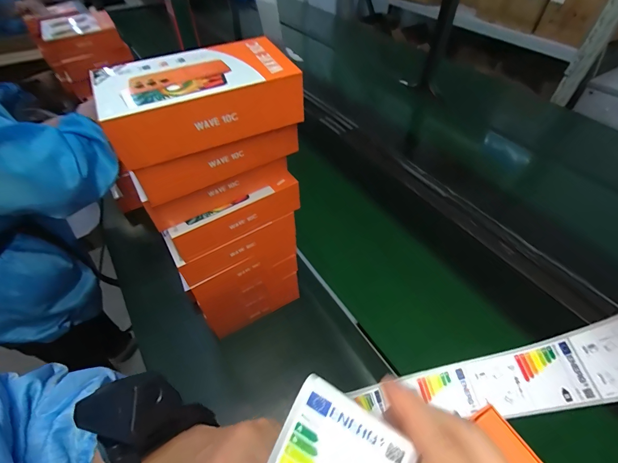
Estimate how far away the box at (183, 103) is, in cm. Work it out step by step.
Endpoints: (99, 123), (303, 77)
True size ≈ 21.3 cm
Apparent size = √((303 - 99)² + (123 - 77)²) = 209 px
Focal length ≈ 320 px
Depth = focal length × true size / apparent size = 320 × 21.3 / 209 = 32.6 cm
